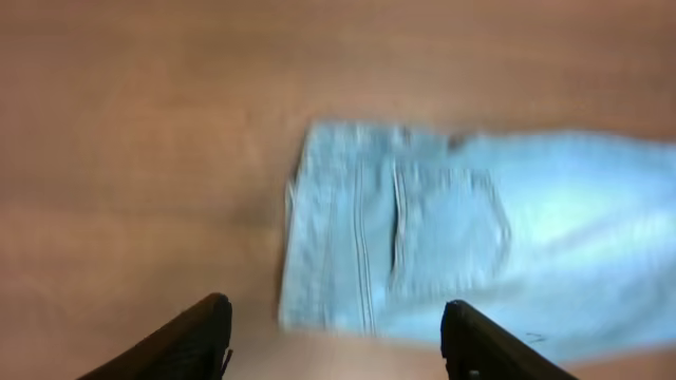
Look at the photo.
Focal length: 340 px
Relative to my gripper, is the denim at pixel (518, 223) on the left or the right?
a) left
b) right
b)
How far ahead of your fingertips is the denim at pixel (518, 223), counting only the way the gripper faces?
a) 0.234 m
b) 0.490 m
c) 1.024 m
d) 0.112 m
a)
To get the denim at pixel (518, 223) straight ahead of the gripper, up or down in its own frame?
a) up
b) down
b)
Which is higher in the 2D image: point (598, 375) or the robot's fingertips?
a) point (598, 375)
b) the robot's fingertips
b)
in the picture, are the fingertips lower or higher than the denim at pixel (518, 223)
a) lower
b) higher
a)
